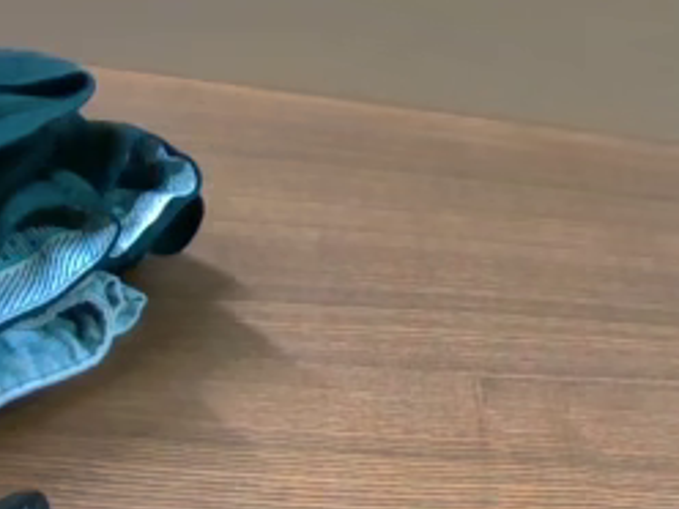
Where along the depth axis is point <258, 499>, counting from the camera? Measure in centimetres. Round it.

32 centimetres

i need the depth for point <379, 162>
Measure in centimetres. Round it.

54 centimetres

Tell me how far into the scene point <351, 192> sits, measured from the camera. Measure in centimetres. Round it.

50 centimetres

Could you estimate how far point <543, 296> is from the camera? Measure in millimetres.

438 millimetres

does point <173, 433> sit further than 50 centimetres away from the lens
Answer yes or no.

No

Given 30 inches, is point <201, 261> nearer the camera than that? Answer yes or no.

Yes

